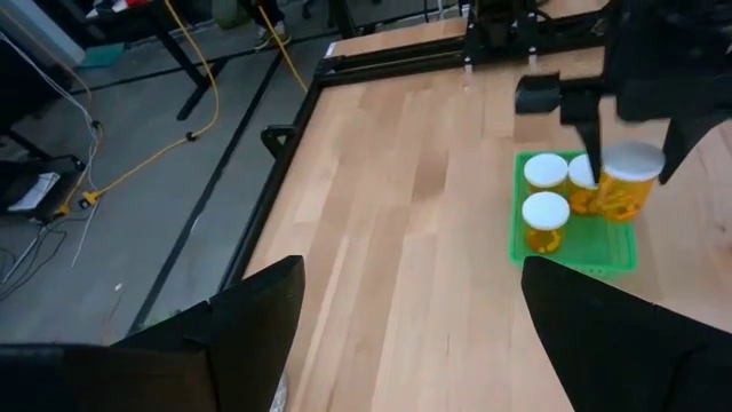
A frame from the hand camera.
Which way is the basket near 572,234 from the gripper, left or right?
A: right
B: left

A

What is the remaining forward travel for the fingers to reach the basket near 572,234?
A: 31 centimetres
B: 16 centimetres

A

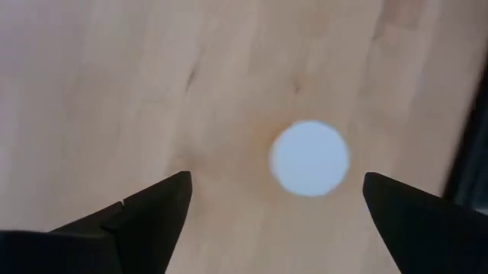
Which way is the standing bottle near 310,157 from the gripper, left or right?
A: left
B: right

B

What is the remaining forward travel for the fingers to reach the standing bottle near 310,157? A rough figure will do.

4 centimetres.

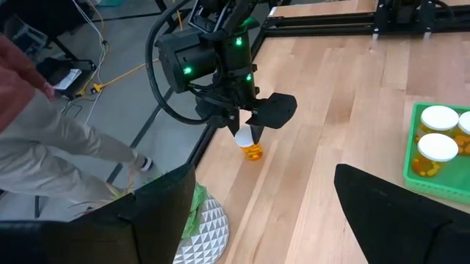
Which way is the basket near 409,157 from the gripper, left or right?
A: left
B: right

B

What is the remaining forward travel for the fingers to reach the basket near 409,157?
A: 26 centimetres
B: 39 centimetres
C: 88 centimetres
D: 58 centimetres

A

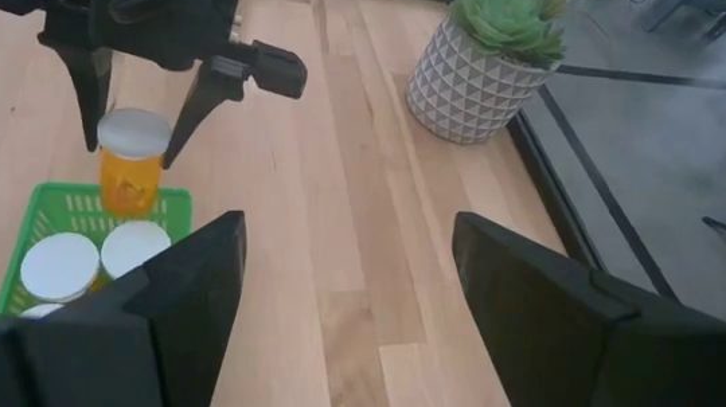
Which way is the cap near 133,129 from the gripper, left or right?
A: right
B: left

B

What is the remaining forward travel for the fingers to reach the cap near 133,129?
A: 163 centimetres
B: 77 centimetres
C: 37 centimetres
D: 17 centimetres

D

